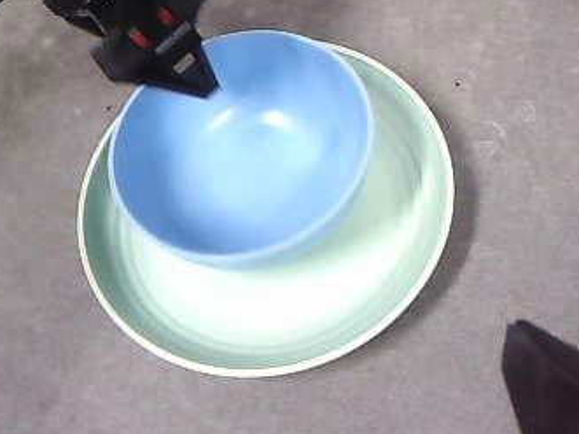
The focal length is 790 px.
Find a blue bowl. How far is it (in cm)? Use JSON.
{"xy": [237, 177], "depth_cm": 44.9}
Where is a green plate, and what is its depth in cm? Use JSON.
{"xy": [272, 319], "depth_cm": 40.3}
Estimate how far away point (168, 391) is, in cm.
39.8
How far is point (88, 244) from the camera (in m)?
0.427
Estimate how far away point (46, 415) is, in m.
0.407
